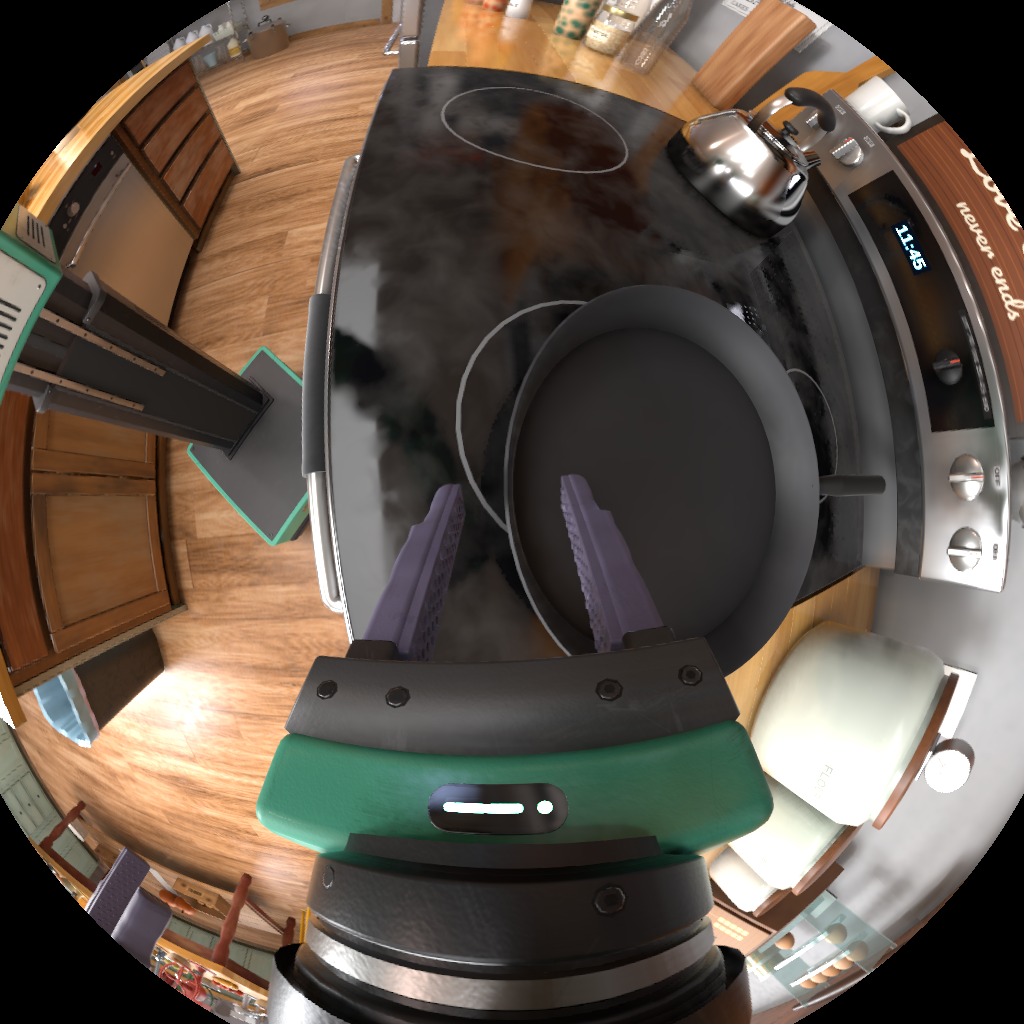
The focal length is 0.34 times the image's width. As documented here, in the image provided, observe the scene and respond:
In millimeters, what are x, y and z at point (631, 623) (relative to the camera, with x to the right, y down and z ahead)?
(28, 27, 78)

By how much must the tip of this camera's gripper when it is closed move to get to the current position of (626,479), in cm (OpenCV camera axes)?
(8.0, -1.5, 7.0)

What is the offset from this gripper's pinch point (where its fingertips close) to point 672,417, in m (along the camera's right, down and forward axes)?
(0.124, -0.065, 0.077)

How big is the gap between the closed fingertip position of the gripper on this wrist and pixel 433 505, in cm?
4.0

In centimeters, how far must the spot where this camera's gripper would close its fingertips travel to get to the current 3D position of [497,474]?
5.9

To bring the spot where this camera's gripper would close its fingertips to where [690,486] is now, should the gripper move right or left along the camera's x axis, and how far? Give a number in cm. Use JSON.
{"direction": "right", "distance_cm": 13.9}

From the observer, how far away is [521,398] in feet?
0.572

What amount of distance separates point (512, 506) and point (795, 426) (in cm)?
27.1

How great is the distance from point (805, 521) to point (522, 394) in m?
0.282

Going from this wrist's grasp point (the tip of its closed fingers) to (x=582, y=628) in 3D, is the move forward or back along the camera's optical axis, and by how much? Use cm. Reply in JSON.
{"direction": "forward", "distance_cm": 6.7}

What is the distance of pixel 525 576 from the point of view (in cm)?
17.8

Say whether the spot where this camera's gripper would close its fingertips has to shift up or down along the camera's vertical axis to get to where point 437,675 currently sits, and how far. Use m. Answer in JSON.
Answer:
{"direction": "down", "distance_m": 0.038}

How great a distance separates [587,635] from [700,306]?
0.261 metres

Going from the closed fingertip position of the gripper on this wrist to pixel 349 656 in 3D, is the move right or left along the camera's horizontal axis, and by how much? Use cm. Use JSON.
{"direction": "left", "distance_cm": 3.8}

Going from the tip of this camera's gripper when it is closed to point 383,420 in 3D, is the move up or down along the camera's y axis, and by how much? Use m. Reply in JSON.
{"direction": "up", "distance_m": 0.050}

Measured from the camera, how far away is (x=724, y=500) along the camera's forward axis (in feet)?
0.850

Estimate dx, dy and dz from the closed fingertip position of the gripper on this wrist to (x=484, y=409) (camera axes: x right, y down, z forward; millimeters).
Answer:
(-18, -58, 53)

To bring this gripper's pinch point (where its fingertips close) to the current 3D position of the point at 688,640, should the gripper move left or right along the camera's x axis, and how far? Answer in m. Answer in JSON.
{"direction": "right", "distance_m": 0.034}

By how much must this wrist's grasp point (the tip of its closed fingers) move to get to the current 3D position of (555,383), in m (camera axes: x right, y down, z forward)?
(0.029, -0.078, 0.057)

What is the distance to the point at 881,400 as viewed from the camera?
0.927 ft
